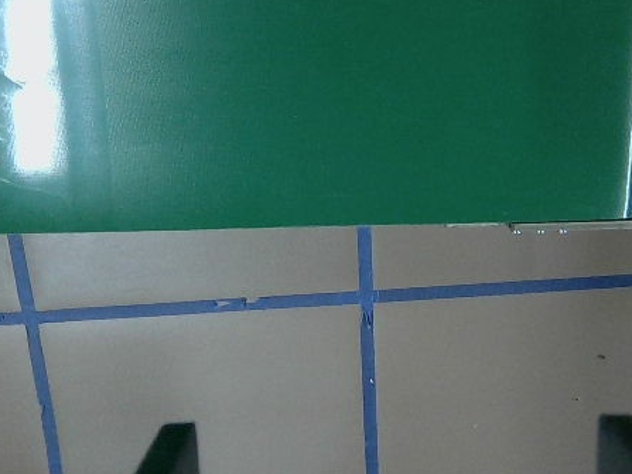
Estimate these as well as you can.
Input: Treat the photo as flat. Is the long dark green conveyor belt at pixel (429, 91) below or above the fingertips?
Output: The long dark green conveyor belt at pixel (429, 91) appears above the fingertips in the photo.
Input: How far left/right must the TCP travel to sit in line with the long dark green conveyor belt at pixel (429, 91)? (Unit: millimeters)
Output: Approximately 35 mm to the right.
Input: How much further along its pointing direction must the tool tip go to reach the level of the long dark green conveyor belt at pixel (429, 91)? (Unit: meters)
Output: 0.228 m or so.
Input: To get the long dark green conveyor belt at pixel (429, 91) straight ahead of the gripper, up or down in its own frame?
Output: Move up.
